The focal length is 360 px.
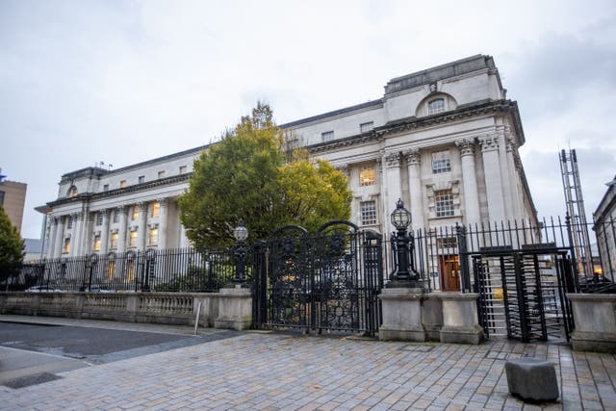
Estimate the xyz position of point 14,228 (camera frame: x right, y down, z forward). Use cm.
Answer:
(-2702, 213, 3291)

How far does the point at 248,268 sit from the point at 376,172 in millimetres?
23378

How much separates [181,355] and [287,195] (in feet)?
40.2

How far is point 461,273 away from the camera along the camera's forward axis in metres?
9.58

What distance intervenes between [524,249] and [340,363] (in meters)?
5.50

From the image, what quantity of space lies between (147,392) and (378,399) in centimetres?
327

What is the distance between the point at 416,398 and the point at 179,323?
10.3 m

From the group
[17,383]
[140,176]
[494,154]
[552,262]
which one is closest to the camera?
[17,383]

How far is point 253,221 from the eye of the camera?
19.0 meters

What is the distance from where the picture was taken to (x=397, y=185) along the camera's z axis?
106 feet

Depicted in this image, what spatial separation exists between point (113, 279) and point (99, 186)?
169 feet

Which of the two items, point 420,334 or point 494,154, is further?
point 494,154

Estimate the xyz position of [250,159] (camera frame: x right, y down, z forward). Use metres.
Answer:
(-3.11, -2.51, 19.36)

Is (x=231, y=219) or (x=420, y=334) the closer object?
(x=420, y=334)

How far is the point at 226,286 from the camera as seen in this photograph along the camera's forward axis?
12.3 metres

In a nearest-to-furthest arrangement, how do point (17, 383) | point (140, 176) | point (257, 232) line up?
point (17, 383) < point (257, 232) < point (140, 176)

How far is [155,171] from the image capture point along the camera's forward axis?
53.3 meters

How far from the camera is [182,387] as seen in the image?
5332mm

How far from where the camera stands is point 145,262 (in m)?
15.3

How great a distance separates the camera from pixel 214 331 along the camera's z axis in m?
11.2

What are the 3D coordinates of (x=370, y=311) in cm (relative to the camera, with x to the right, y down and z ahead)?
(173, 295, 994)

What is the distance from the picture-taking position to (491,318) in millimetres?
9836

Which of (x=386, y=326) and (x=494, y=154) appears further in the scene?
(x=494, y=154)
